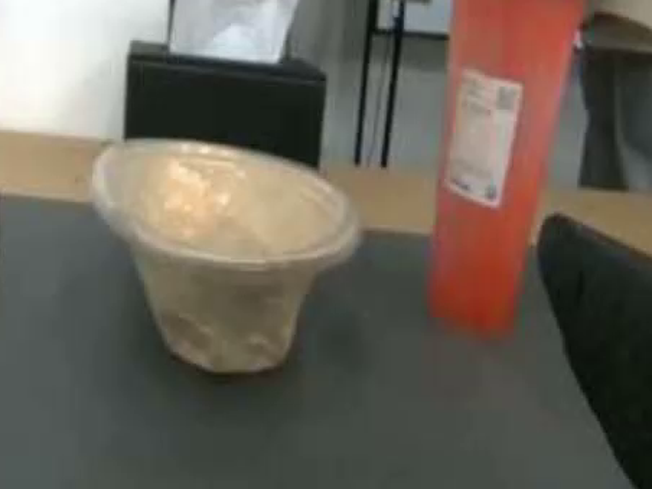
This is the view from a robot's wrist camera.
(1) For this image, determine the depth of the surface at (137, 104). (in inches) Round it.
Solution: 26 inches
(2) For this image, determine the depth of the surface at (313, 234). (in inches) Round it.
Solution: 17 inches
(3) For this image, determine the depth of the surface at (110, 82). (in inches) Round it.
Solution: 31 inches
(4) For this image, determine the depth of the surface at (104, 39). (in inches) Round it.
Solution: 31 inches
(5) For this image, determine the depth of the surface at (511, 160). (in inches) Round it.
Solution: 18 inches
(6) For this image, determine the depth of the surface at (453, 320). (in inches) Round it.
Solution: 19 inches
